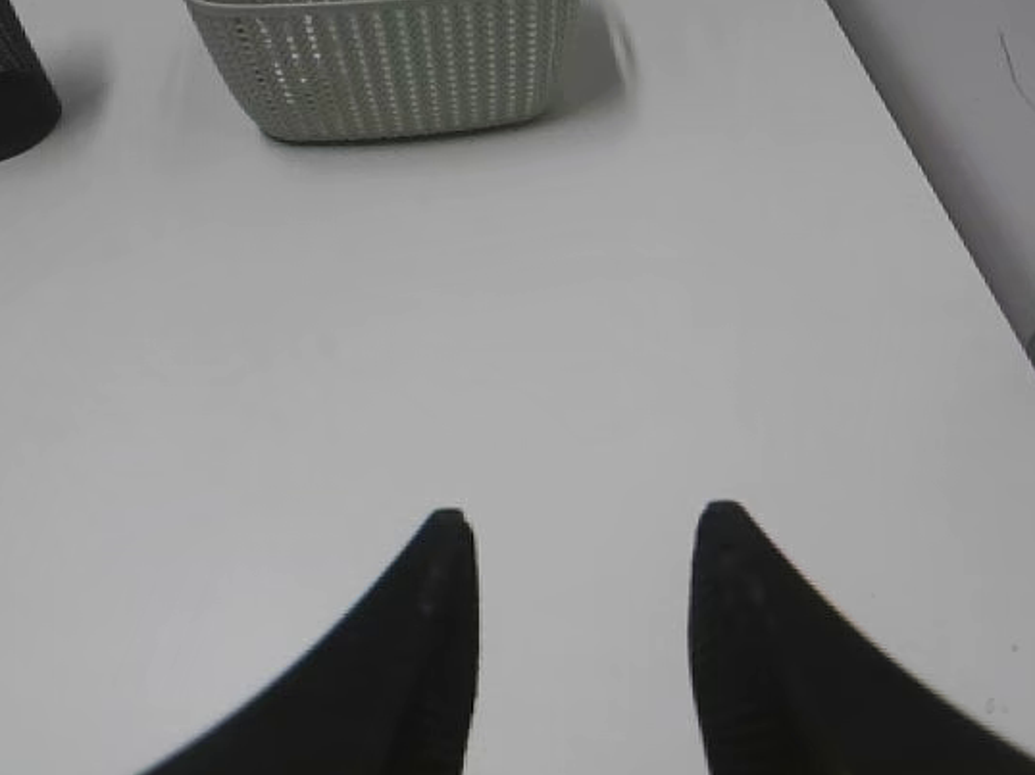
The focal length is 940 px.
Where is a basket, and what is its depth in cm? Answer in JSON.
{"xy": [335, 50], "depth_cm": 48.3}
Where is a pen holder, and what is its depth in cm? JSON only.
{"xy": [20, 104], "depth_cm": 52.2}
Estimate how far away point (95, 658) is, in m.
0.345
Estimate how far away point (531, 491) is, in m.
0.390
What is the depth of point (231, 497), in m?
0.388
